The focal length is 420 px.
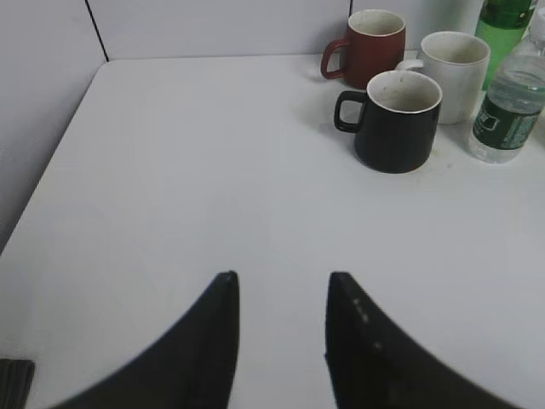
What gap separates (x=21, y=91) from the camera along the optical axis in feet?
1.715

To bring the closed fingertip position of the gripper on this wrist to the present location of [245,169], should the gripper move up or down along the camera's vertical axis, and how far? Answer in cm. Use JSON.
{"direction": "up", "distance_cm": 6.0}

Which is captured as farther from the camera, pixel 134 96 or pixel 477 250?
pixel 134 96

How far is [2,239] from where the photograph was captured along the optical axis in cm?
50.4

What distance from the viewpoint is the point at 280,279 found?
398mm

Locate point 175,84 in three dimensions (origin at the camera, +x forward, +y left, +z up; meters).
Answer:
(0.638, 0.147, 0.160)

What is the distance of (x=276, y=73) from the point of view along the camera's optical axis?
2.137 ft

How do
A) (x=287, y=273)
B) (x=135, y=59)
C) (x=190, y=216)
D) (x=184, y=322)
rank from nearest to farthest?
(x=184, y=322)
(x=287, y=273)
(x=190, y=216)
(x=135, y=59)

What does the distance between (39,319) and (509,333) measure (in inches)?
16.03

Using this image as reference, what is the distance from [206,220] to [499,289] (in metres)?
0.292

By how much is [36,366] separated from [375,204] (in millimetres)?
353

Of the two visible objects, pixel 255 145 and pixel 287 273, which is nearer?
pixel 287 273

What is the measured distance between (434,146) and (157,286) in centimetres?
36.5

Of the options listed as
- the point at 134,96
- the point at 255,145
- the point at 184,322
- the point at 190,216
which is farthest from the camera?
the point at 134,96

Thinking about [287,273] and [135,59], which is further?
[135,59]

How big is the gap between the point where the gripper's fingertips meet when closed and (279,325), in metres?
0.261

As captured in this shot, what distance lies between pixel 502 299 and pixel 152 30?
0.598m

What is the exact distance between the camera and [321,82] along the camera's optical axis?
633 mm

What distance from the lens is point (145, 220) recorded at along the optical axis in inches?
17.80

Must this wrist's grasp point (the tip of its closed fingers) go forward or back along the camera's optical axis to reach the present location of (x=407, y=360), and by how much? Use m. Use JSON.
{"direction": "back", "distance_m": 0.044}

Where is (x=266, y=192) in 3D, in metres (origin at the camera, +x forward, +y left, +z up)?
(0.477, 0.006, -0.003)

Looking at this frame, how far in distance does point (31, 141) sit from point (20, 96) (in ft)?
0.193

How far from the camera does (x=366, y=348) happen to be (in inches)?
3.15

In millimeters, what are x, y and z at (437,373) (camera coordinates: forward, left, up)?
(72, -28, -31)

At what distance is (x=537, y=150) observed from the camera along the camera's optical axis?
0.515m

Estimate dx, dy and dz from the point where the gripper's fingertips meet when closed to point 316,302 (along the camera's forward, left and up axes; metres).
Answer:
(0.262, -0.037, -0.066)

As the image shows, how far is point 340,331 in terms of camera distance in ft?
0.328
